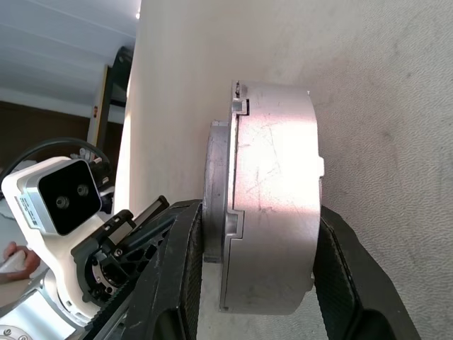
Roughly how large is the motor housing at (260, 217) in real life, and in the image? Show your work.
Physical span ≈ 7.2 cm
Edge pixels: (253, 313), (270, 85)
Span in the image = √((270 − 253)² + (313 − 85)²) = 229 px
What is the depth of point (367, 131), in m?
0.108
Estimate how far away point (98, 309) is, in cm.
17.3
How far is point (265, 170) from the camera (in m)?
0.078
